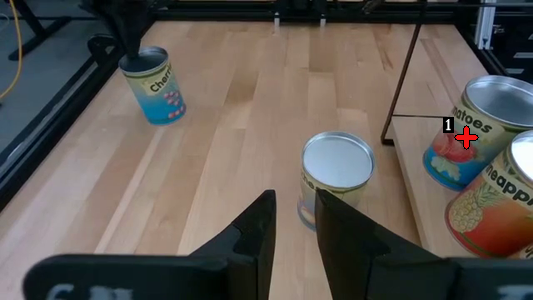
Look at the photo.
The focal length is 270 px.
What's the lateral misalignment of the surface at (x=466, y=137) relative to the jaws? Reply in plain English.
That's 16.8 cm right.

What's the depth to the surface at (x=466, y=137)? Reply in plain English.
Approximately 24.1 cm.

